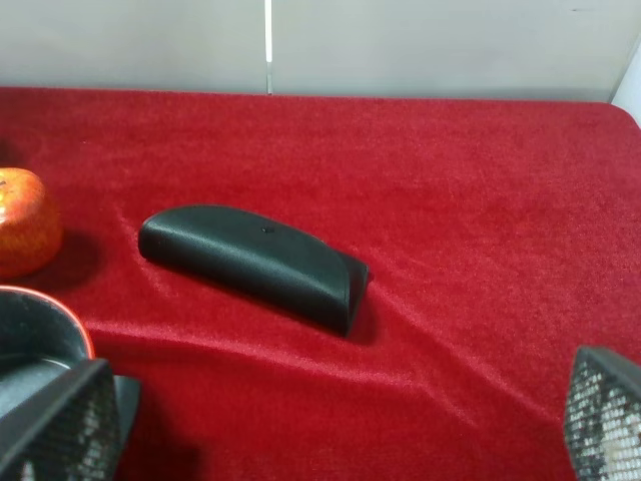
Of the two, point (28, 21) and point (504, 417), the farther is point (28, 21).
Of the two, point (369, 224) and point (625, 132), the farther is point (625, 132).
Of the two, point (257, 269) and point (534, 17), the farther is point (534, 17).
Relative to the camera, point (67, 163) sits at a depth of 56 cm.
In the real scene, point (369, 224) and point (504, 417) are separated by 20 cm, point to point.
